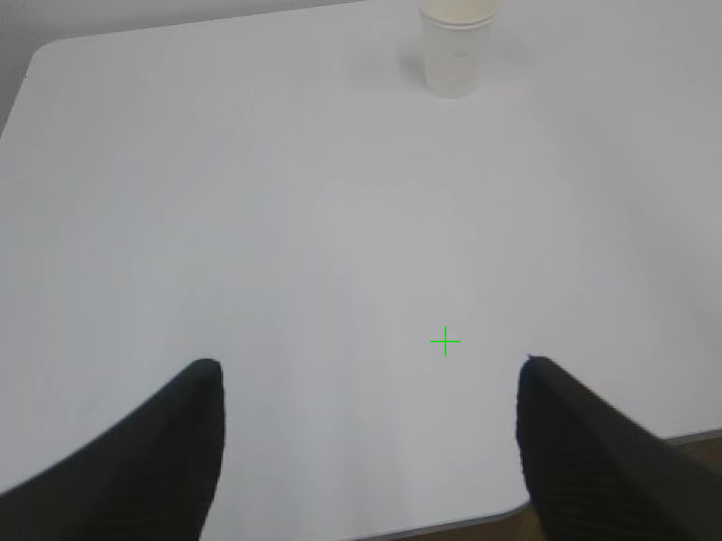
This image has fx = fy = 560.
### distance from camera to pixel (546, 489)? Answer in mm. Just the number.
105

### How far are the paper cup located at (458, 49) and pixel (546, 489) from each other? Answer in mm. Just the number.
478

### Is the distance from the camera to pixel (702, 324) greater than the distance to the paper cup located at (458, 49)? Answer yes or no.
No

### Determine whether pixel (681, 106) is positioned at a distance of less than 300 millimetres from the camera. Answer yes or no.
No

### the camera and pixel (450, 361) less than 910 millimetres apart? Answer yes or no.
Yes

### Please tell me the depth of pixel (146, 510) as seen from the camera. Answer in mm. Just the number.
84

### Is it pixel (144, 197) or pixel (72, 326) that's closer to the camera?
pixel (72, 326)

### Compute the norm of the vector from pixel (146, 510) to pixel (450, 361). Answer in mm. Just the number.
315

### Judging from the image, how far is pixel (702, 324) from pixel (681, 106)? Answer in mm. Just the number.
247

